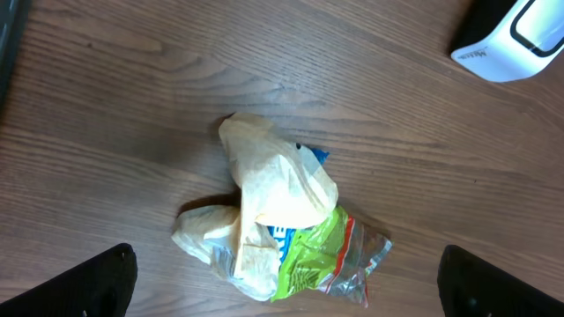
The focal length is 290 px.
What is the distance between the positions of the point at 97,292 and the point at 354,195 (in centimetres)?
33.6

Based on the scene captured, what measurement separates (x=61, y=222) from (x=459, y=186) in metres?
0.509

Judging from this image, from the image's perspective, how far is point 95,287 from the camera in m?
0.075

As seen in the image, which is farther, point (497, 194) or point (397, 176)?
point (497, 194)

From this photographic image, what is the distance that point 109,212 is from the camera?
0.315 m

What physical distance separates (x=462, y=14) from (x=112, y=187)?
45.8 cm

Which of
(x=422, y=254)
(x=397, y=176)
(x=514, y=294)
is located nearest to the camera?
(x=514, y=294)

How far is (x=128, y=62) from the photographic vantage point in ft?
0.930

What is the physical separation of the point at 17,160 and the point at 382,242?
42.3 centimetres

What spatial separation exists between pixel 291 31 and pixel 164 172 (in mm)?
208

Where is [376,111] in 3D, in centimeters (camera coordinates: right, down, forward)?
(11.7, -5.9, 35.6)

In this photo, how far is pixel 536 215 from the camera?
0.465 meters

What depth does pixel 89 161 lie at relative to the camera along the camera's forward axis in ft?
0.976

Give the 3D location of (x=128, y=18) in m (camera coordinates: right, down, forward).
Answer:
(-0.149, -0.136, 0.274)

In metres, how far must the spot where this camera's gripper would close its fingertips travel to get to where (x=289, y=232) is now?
0.239

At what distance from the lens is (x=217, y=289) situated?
36.8 cm

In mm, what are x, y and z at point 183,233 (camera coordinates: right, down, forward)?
(-105, 80, 305)

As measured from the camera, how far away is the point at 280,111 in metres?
0.330

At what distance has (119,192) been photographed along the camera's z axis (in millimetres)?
312

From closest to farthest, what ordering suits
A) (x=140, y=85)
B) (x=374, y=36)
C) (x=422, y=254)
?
(x=140, y=85)
(x=374, y=36)
(x=422, y=254)

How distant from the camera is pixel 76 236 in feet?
1.027

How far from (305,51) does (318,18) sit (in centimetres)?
3.8

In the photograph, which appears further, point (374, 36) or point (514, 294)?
point (374, 36)

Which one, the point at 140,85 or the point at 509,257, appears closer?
the point at 140,85

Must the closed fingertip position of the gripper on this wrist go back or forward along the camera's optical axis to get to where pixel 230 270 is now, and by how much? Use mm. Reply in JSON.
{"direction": "forward", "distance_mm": 186}

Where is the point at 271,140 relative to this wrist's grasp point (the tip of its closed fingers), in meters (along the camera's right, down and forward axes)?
(-0.010, -0.052, 0.193)

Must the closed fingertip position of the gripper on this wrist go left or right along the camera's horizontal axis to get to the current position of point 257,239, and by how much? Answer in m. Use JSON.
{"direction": "left", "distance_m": 0.025}
